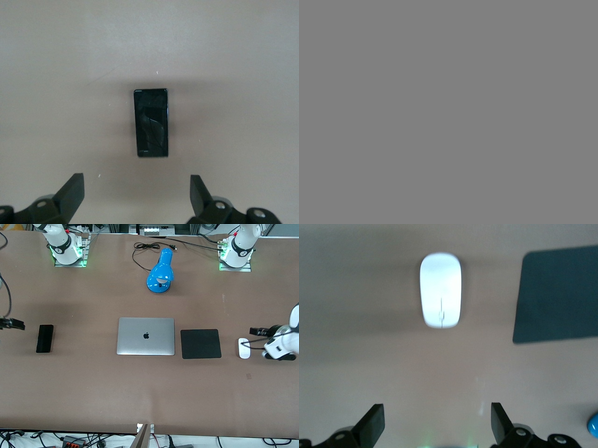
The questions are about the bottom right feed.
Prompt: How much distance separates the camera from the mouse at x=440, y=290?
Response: It's 26.9 centimetres away.

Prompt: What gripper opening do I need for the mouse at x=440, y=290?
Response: That'd be about 6.1 centimetres.

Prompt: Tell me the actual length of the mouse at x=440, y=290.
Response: It comes to about 11.8 centimetres.

